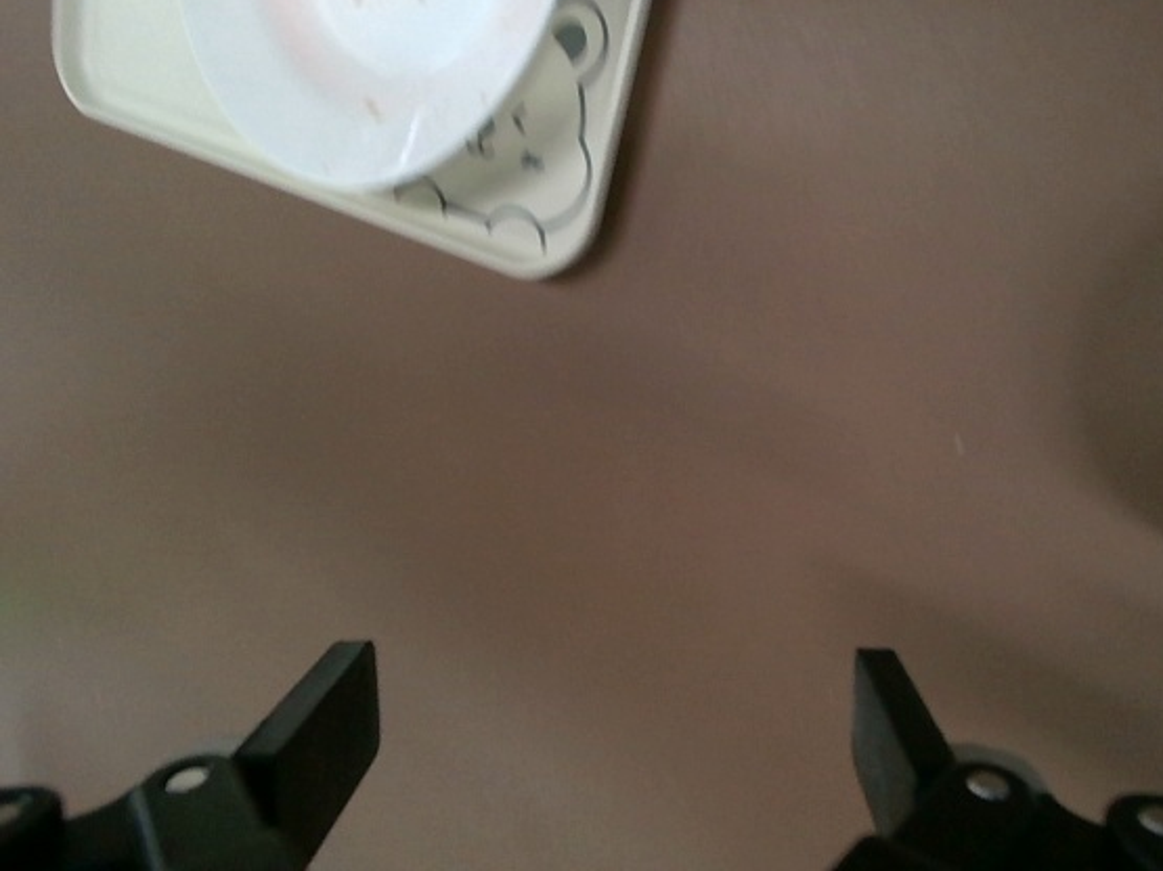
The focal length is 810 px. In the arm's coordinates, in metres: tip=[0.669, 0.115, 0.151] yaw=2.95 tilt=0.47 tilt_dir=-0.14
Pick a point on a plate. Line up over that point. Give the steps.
Plate: pixel (357, 53)
Going straight down, the gripper lands at: (834, 477)
Error right in the picture ~ -0.224 m
Error up in the picture ~ 0.177 m
Picture right, in the arm's axes = (cos(yaw), sin(yaw)) = (cos(2.95), sin(2.95)) = (-0.982, 0.190)
Picture up, in the arm's axes = (-sin(yaw), cos(yaw)) = (-0.190, -0.982)
Move = error right * picture right + error up * picture up = -0.224 * (-0.982, 0.190) + 0.177 * (-0.190, -0.982) = (0.186, -0.216) m
Goal = tip + move = (0.669, 0.115) + (0.186, -0.216) = (0.855, -0.101) m
Distance to move = sqrt(0.186**2 + (-0.216)**2) = 0.285 m
Lined up before the move (within 0.02 m)? 0.285 >= 0.02, so no
